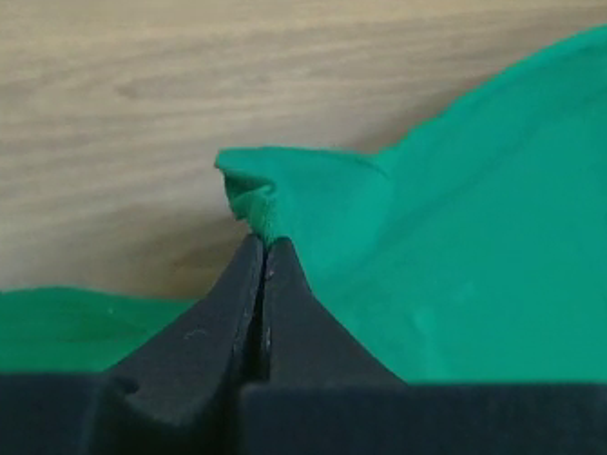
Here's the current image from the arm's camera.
is pixel (151, 156) nearer to camera compared to pixel (553, 20)
Answer yes or no.
Answer: yes
How far from pixel (473, 189) is pixel (151, 156) in cm?
Answer: 20.3 cm
From where this photo was taken, how far away is pixel (328, 133) in cm?
Answer: 40.9 cm
how about pixel (372, 267), is it farther than 16 cm from the camera
Answer yes or no.
Answer: yes
Along the viewing direction, how far away is pixel (134, 33) in cm?
Answer: 37.0 cm
What depth does the camera see pixel (473, 189) at in cm?
Answer: 44.3 cm
How far into the scene is pixel (9, 182), counting from the camera in cm?
Answer: 32.7 cm
